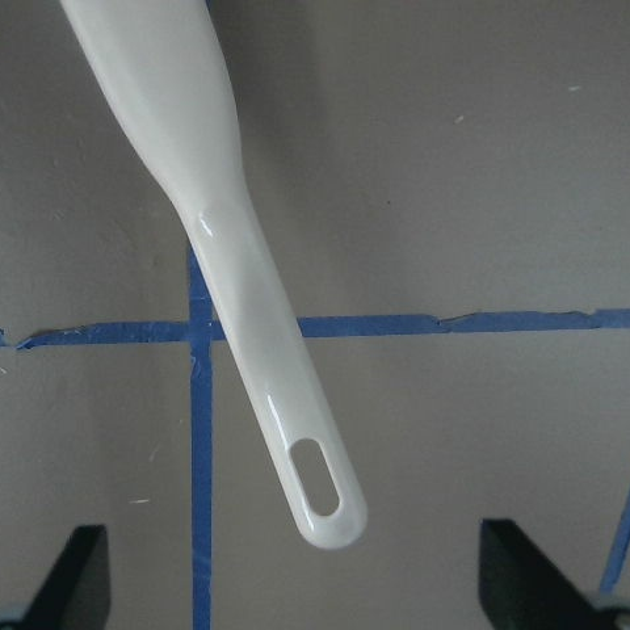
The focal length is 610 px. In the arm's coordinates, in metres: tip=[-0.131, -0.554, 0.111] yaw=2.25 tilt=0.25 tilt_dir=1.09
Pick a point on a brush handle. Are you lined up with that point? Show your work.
Brush handle: at (154, 53)
Spot straight below the gripper: (269, 453)
Gap right in the image ≈ -0.032 m
Gap up in the image ≈ 0.123 m
Image right, in the arm's axes = (cos(yaw), sin(yaw)) = (cos(2.25), sin(2.25)) = (-0.628, 0.778)
Image up, in the arm's axes = (-sin(yaw), cos(yaw)) = (-0.778, -0.628)
Move = gap right * image right + gap up * image up = -0.032 * (-0.628, 0.778) + 0.123 * (-0.778, -0.628) = (-0.076, -0.102) m
Goal = tip + move = (-0.131, -0.554) + (-0.076, -0.102) = (-0.207, -0.656) m
Distance to move = sqrt((-0.076)^2 + (-0.102)^2) = 0.127 m
Lined up (within 0.02 m)? 0.127 >= 0.02, so no
